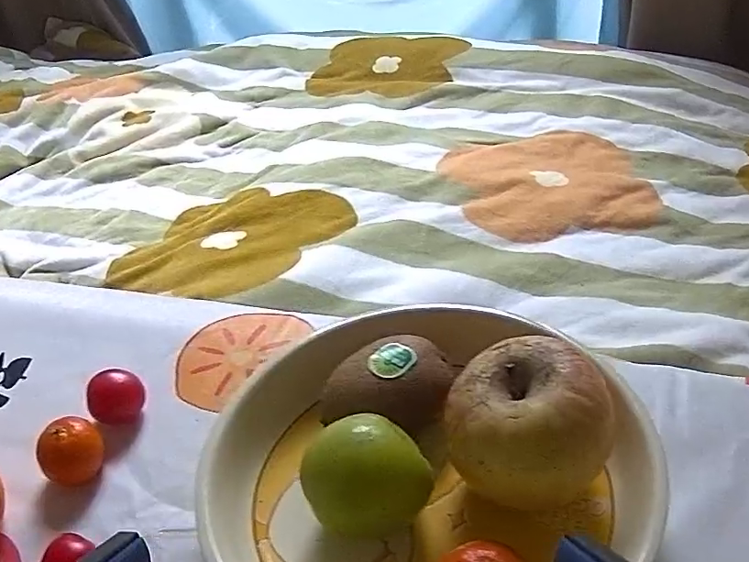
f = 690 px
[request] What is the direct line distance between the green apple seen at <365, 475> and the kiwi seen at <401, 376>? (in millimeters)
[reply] 61
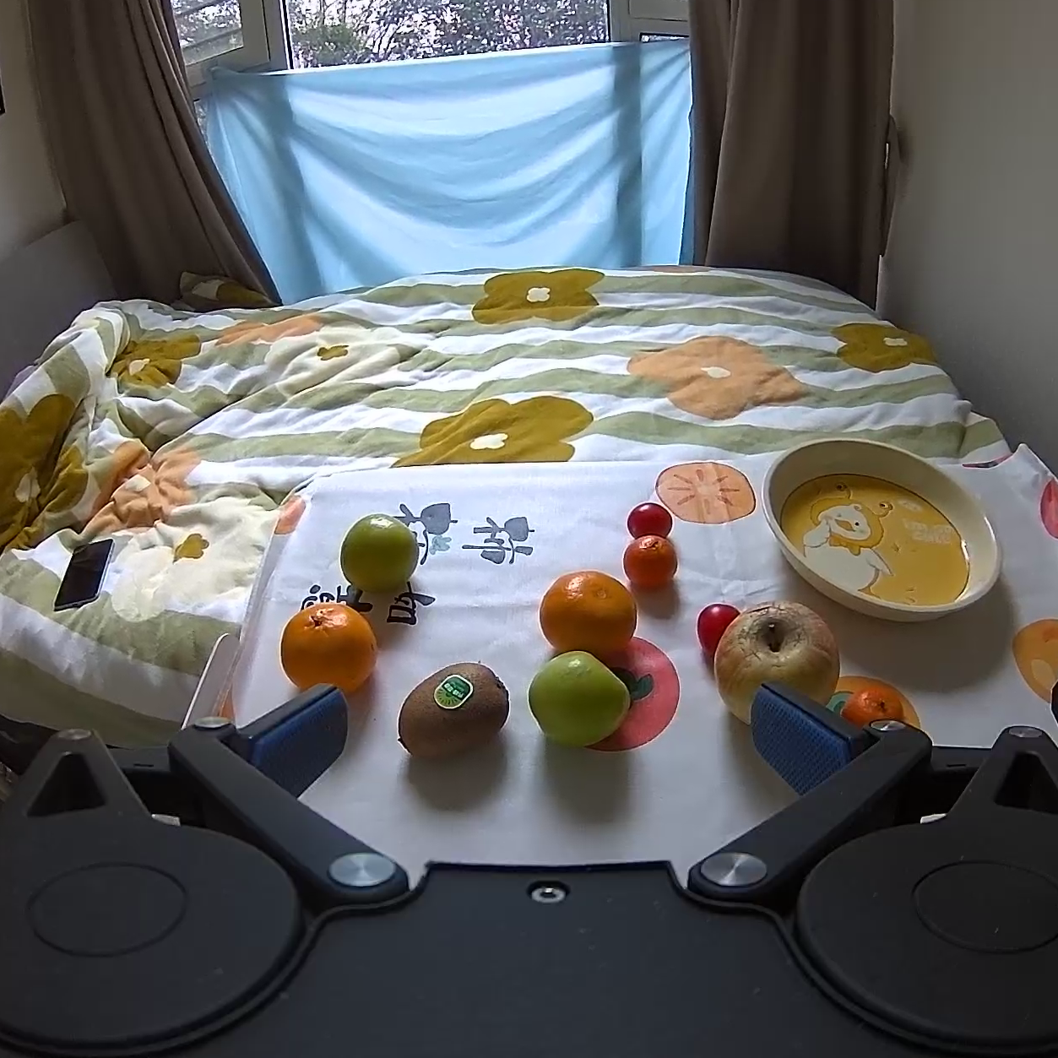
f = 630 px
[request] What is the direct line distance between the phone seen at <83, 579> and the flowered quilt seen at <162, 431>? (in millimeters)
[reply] 372
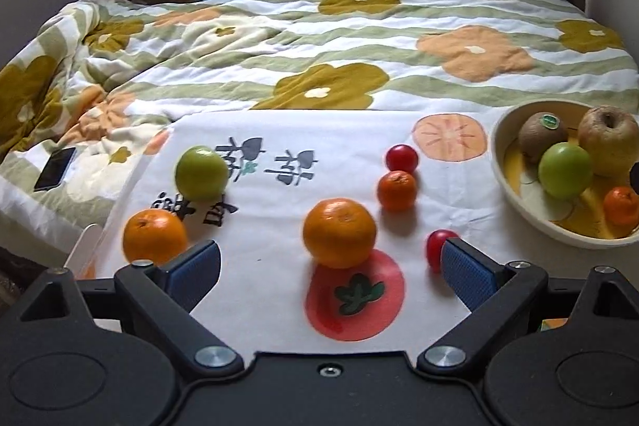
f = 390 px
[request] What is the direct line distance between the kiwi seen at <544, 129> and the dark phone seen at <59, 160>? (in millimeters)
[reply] 954
